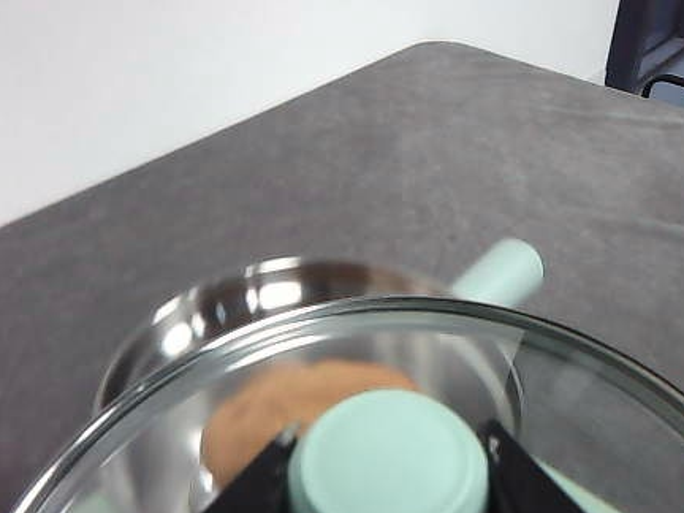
(1) Is pixel (315, 428) or is pixel (478, 168) the farther one from the camera?
Solution: pixel (478, 168)
(2) Depth-wise, pixel (250, 230) or pixel (656, 475): which comes first?
Solution: pixel (656, 475)
(3) Does pixel (76, 372) fall at a range of less than 30 cm from the camera? Return a boolean.
Solution: false
(4) From the camera, how far is pixel (29, 339)? Report lengths in cm.
Solution: 49.5
(5) Based on this photo, what's the distance between pixel (478, 168) and pixel (76, 372)? Report lengths in cm.
Solution: 39.5
(6) Could you work out the distance between pixel (250, 230) and pixel (315, 428)? Report lengths in cm.
Solution: 49.4
